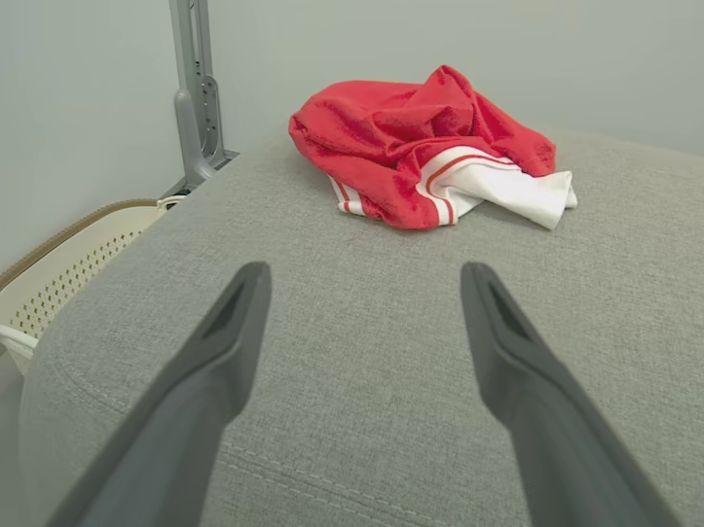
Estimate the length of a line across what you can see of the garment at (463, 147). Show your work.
True size ≈ 20.6 cm
Opposite edges: (297, 147), (555, 147)
Apparent size = 555 − 297 = 258 px
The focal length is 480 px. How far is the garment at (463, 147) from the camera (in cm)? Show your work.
Distance from the camera = focal length × true size ÷ apparent size = 480 × 20.6 ÷ 258 = 38.3 cm
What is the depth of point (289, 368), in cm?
24.8
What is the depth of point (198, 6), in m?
0.86
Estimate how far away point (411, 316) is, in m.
0.27
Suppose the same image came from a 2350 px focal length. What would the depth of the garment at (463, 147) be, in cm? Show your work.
Distance from the camera = focal length × true size ÷ apparent size = 2350 × 20.6 ÷ 258 = 187.6 cm
